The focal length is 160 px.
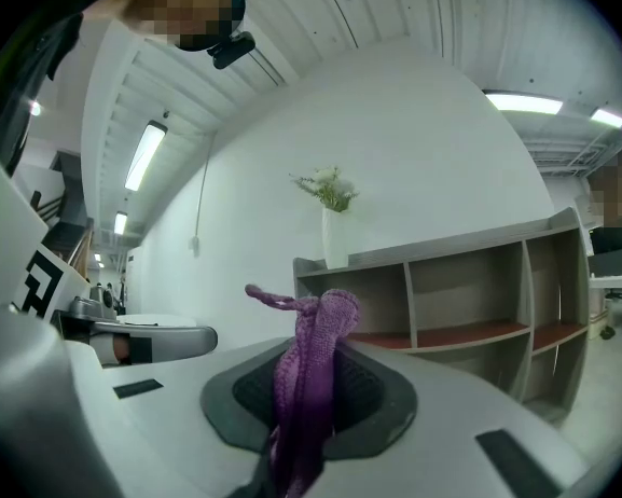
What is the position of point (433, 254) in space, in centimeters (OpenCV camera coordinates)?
(27.8, 1.2, 31.6)

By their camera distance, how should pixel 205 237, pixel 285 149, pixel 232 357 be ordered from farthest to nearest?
pixel 205 237
pixel 285 149
pixel 232 357

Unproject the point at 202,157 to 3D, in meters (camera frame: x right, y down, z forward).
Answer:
(-1.106, -0.934, 1.370)

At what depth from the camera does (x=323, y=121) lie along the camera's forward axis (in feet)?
2.318

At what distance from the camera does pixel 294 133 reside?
0.784 meters

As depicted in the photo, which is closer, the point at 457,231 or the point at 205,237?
the point at 457,231

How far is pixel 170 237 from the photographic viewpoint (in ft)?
4.721

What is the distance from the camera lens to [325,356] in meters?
0.077

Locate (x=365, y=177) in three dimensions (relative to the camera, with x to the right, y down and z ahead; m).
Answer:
(0.204, -0.269, 0.564)

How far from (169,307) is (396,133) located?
84.38 inches

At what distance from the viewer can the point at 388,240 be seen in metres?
0.493

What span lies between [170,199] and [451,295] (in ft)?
8.704

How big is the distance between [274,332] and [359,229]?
54.7 centimetres

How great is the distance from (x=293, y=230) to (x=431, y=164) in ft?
1.911

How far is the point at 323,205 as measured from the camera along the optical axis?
629mm

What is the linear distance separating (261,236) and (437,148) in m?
0.820

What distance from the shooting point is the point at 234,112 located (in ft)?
4.121

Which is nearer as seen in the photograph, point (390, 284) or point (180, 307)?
point (390, 284)

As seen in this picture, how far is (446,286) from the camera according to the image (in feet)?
1.250

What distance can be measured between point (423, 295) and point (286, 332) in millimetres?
521

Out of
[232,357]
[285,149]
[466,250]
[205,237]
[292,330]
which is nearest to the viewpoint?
[232,357]

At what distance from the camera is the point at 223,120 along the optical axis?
1.302 meters

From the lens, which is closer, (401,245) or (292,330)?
(401,245)
